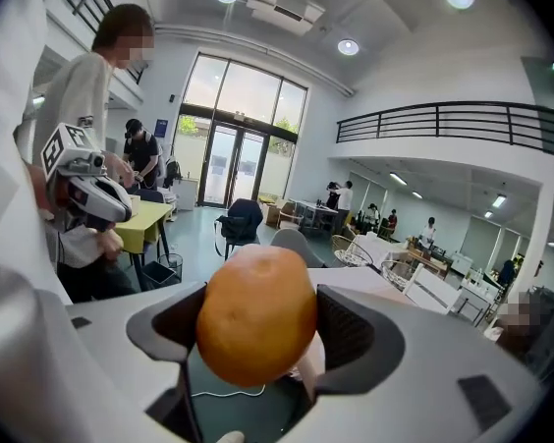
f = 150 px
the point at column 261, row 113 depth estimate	366 cm.
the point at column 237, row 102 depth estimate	332 cm.
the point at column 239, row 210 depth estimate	173 cm.
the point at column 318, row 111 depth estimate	399 cm.
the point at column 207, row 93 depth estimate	295 cm.
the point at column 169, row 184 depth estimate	293 cm.
